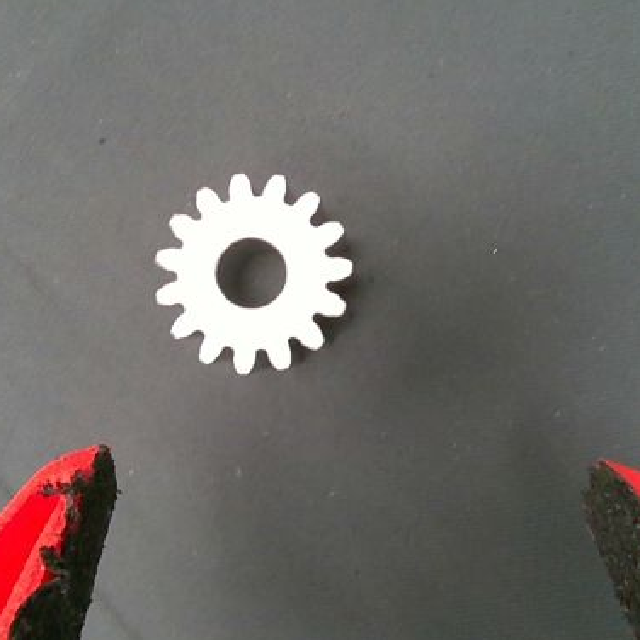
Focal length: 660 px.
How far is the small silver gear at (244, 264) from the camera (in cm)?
14.0
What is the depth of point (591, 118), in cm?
15.6
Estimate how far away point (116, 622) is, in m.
0.165
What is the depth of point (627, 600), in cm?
8.6
